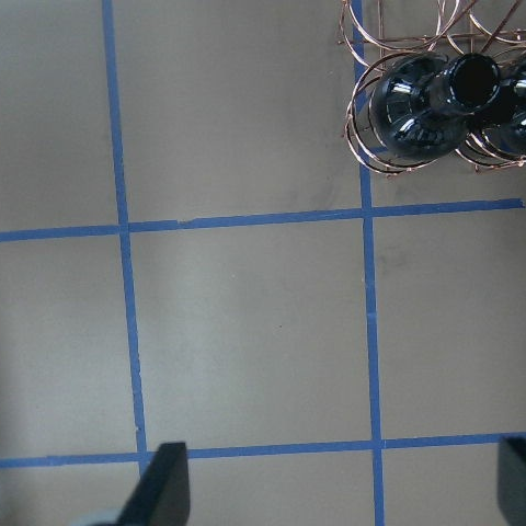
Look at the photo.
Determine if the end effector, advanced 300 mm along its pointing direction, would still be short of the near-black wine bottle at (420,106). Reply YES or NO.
NO
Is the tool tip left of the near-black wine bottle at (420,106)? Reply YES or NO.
YES
